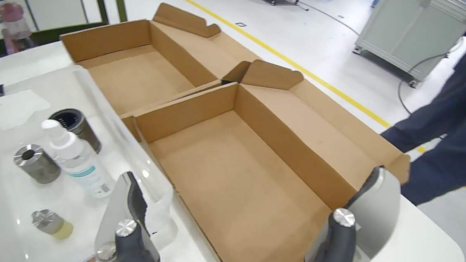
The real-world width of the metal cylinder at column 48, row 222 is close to 2.6 cm.
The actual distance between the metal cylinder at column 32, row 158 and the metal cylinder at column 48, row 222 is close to 10.3 cm.
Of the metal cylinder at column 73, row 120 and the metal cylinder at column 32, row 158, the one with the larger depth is the metal cylinder at column 73, row 120.
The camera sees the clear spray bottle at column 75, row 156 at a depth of 21.9 cm.
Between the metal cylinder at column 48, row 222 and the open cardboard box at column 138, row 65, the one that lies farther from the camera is the open cardboard box.
